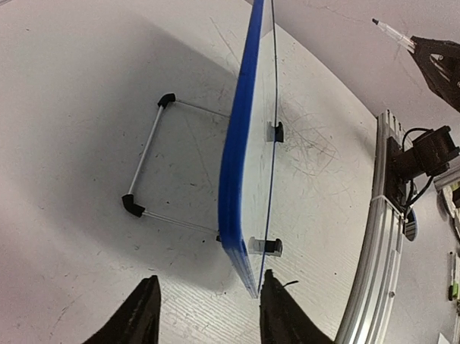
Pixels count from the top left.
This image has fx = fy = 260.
Operator: How far are the pincers' tips from the blue-framed whiteboard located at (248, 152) (inches)?
Robot: 2.2
Operator: How far left or right of the fingertips is the marker located at (402, 40) (inches)?
Robot: 6.8 right
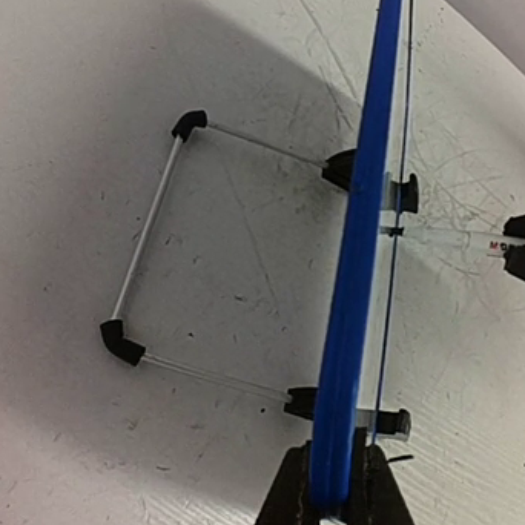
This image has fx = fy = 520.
Operator: How far are the pincers' tips from the small blue-framed whiteboard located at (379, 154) (inches)?
Robot: 2.4
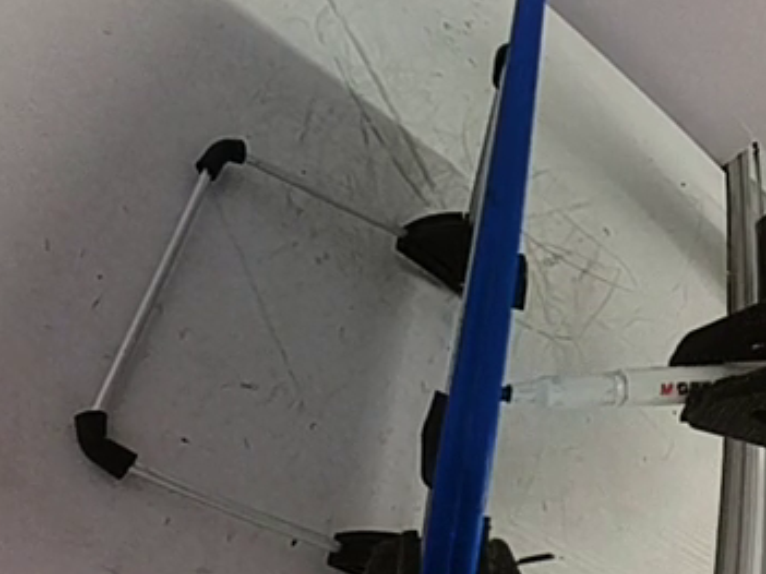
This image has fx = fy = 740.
Operator: How far are the pincers' tips from the marker (inches)?
Robot: 3.6
